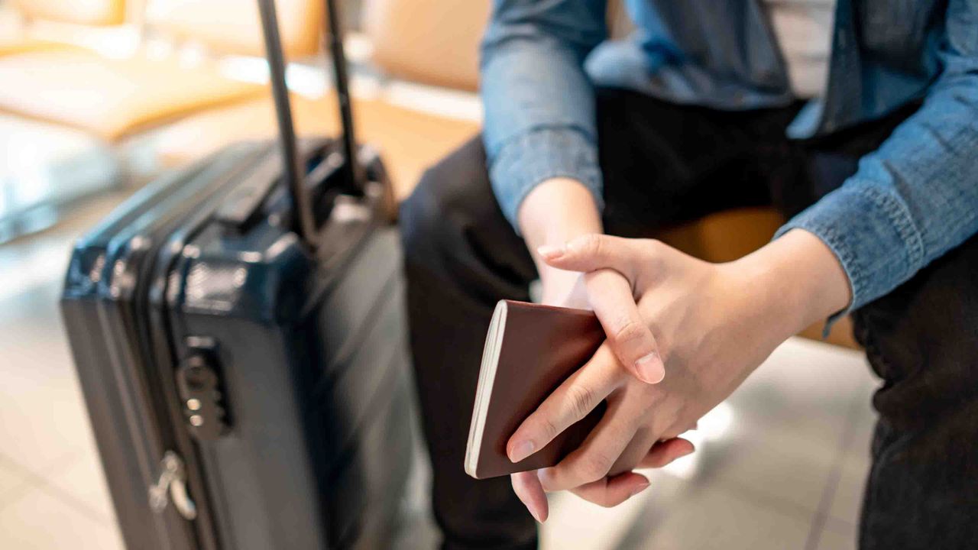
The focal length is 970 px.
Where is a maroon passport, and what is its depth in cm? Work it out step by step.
Location: (528, 382)
Opposite edges: (491, 476), (558, 307)
Span in pixels = √((558 - 491)² + (476 - 307)²) = 182 px
Physical span ≈ 11.8 cm
Depth = focal length × physical span / span in pixels = 970 × 11.8 / 182 = 62.9 cm
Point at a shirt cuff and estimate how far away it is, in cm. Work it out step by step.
Location: (865, 239)
Opposite edges: (830, 194), (900, 282)
Span in pixels = √((900 - 830)² + (282 - 194)²) = 112 px
Physical span ≈ 8.1 cm
Depth = focal length × physical span / span in pixels = 970 × 8.1 / 112 = 70.2 cm
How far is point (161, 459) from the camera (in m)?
0.88
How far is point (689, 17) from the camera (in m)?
0.89
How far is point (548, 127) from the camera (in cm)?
82.6
